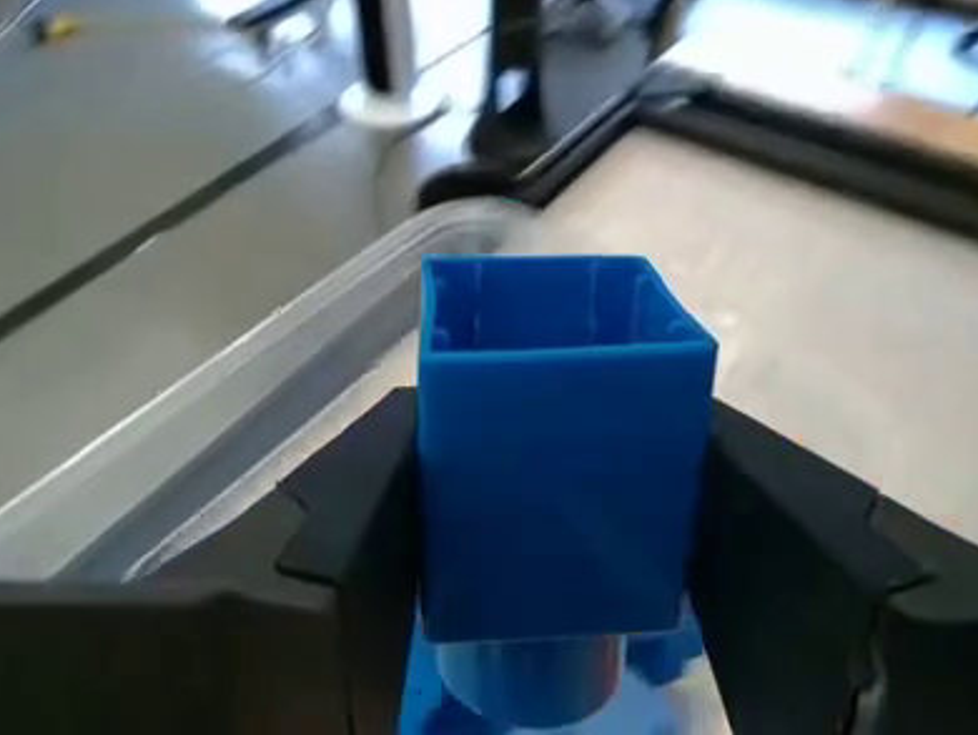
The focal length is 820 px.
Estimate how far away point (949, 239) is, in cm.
53.2
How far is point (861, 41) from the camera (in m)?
2.766
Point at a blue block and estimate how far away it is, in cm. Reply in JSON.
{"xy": [567, 354], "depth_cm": 8.2}
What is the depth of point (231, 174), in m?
2.171
